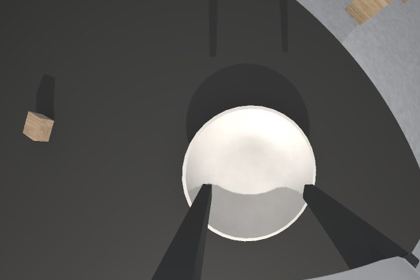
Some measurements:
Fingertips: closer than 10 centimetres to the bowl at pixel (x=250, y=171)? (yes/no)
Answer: yes
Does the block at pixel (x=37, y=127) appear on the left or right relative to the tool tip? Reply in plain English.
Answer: To line up with the block at pixel (x=37, y=127), the gripper must shift left.
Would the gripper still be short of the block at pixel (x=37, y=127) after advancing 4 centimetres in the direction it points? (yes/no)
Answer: no
